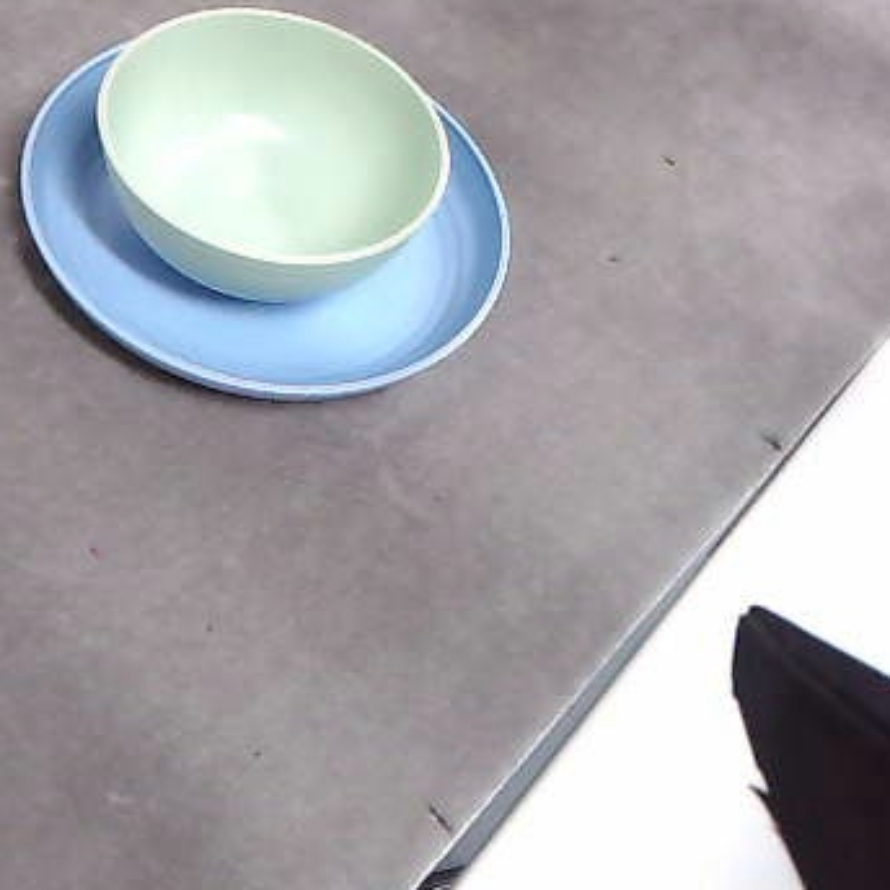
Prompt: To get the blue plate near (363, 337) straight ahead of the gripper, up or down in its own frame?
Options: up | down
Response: down

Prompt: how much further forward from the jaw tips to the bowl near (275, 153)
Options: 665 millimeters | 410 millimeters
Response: 410 millimeters

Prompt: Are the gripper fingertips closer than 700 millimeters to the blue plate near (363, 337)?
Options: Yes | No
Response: Yes

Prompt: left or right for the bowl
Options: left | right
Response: left

